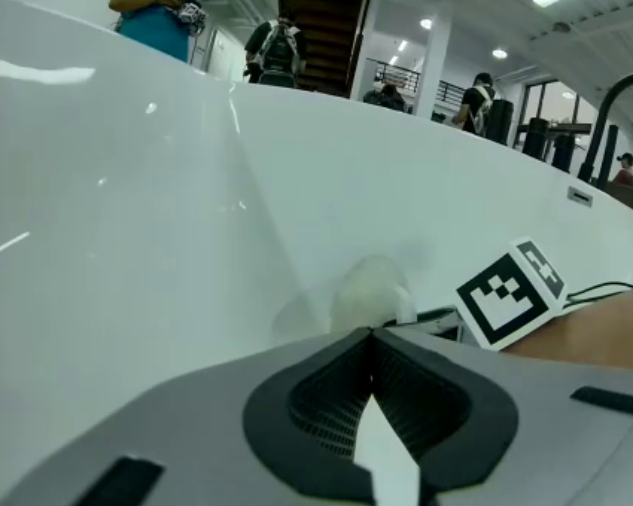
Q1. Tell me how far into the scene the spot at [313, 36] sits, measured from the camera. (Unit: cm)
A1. Around 262.7cm.

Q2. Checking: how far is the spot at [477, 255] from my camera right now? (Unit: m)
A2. Around 0.314m.

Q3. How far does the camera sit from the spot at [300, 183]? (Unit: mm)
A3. Around 298mm.

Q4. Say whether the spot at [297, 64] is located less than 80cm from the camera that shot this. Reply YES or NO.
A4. NO.

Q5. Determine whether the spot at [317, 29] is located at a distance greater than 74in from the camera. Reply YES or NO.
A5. YES.

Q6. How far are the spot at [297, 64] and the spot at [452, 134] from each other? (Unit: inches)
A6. Around 73.8in.

